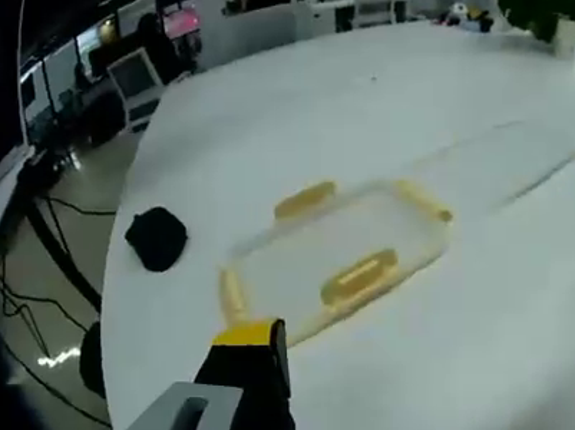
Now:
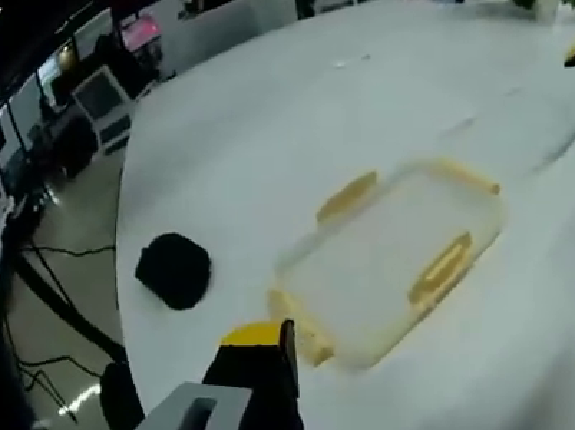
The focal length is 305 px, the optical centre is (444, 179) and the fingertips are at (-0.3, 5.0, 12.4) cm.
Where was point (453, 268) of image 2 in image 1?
[373, 280]
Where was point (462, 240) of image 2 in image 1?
[381, 255]
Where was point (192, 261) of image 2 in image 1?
[173, 234]
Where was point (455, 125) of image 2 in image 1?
[434, 151]
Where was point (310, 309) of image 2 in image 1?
[246, 290]
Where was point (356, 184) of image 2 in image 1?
[311, 190]
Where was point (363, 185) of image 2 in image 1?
[319, 193]
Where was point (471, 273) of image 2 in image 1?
[395, 289]
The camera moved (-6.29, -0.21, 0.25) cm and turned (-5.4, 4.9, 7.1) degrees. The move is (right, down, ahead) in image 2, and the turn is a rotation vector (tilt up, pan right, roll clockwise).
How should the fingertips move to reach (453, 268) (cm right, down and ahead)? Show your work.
In image 1: (373, 280)
Lens distortion: small
Without the rotation = (373, 280) rotated by (5.4, -4.9, -7.1) degrees = (359, 260)
Parallax in x = 359 − 453 = -94 px
Pixels from centre = 359 − 444 = -85 px
Depth = (focal length × move right − pixels from centre × move ahead) ÷ parallax = (305 × (-6.29) − (-85) × 0.25) ÷ (-94) = (-1918.45 − (-21.25)) ÷ (-94) = -1897.2 ÷ (-94) = 20.2 cm
Right of the camera ≈ 0.7 cm
Down from the camera ≈ 6.1 cm
From the fingertips = (right, down, depth) − fingertips = (0.7, 6.1, 20.2) − (-0.3, 5.0, 12.4) = (1.0, 1.1, 7.8) cm
Would closing now pinch that exact spot? no
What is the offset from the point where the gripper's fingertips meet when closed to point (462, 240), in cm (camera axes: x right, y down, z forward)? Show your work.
In image 1: (381, 255)
Lens distortion: small
Without the rotation = (381, 255) rotated by (5.4, -4.9, -7.1) degrees = (363, 235)
Parallax in x = 363 − 462 = -99 px
Pixels from centre = 363 − 444 = -81 px
Depth = (focal length × move right − pixels from centre × move ahead) ÷ parallax = (305 × (-6.29) − (-81) × 0.25) ÷ (-99) = (-1918.45 − (-20.25)) ÷ (-99) = -1898.2 ÷ (-99) = 19.2 cm
Right of the camera = (x − centre x) × depth ÷ focal length = (462 − 444) × 19.2 ÷ 305 = 1.1 cm
Down from the camera = (y − centre y) × depth ÷ focal length = (240 − 179) × 19.2 ÷ 305 = 3.8 cm
From the fingertips = (right, down, depth) − fingertips = (1.1, 3.8, 19.2) − (-0.3, 5.0, 12.4) = (1.4, -1.2, 6.8) cm
Would closing now pinch that exact spot? no
